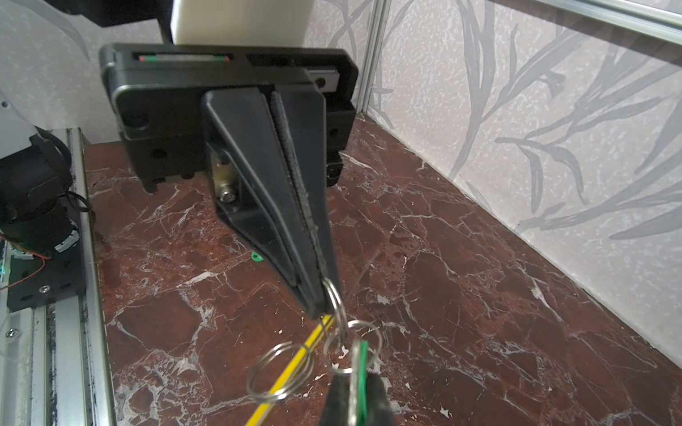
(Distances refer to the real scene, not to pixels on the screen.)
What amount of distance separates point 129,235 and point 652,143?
2.746ft

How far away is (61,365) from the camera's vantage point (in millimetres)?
339

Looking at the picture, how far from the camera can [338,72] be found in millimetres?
151

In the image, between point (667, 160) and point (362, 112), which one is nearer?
point (667, 160)

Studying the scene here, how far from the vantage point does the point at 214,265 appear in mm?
462

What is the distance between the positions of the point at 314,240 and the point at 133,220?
0.509 m

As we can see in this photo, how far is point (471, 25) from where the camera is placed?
66.0 centimetres

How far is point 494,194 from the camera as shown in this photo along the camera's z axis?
0.705 meters

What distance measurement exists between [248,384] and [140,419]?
10.6cm

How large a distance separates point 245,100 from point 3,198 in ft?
1.286

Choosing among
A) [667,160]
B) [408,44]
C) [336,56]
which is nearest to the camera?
[336,56]

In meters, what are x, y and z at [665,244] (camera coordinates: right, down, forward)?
(0.537, 0.049, 0.479)

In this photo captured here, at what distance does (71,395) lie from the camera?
0.321m

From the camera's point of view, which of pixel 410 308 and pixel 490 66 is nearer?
pixel 410 308

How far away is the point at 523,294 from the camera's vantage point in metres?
0.520

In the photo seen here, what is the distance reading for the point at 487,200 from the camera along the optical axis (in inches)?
28.25

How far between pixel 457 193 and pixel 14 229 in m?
0.754

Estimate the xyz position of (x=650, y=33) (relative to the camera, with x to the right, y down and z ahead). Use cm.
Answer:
(44.5, -24.1, 41.8)

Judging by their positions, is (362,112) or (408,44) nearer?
(408,44)

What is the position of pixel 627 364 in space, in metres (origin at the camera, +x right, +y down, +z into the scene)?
(0.445, 0.221, 0.451)

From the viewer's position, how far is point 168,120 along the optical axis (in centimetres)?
11.0

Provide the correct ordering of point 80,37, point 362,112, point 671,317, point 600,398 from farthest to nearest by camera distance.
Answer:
point 362,112
point 80,37
point 671,317
point 600,398

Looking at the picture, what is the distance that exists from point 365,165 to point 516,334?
1.490 ft
